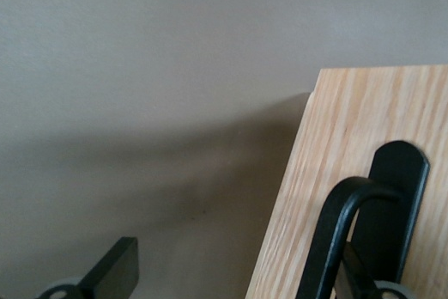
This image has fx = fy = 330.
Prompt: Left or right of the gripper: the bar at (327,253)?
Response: Right

